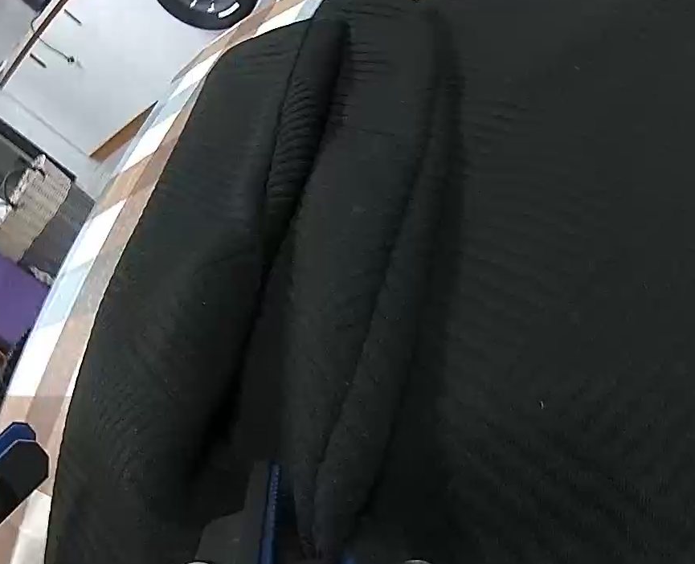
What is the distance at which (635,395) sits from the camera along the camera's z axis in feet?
0.309

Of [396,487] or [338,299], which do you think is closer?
[396,487]

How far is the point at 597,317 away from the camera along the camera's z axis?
10.9 cm

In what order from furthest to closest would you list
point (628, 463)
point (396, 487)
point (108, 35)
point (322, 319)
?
point (108, 35)
point (322, 319)
point (396, 487)
point (628, 463)

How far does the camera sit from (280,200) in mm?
178

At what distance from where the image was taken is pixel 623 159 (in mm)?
129

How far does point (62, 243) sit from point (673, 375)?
1630 mm

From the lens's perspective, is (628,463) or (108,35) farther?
(108,35)

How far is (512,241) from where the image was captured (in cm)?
13.6

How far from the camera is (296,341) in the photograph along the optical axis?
0.480ft

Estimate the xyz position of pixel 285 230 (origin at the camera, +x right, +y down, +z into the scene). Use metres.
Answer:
(-0.022, -0.019, 0.177)

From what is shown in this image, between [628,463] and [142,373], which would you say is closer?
[628,463]

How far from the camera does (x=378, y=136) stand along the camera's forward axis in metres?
0.178

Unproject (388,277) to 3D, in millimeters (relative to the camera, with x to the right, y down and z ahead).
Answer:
(12, -1, 144)

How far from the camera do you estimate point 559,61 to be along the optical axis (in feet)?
0.554

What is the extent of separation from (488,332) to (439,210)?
49 mm

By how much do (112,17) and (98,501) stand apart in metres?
2.388

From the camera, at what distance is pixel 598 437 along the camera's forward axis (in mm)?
94

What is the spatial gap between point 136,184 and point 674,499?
438 millimetres

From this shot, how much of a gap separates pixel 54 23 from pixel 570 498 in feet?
8.929

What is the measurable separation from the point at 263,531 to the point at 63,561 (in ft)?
0.404

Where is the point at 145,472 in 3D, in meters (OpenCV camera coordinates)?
(-0.062, 0.057, 0.135)

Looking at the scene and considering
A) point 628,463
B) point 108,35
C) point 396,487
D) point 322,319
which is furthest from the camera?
point 108,35
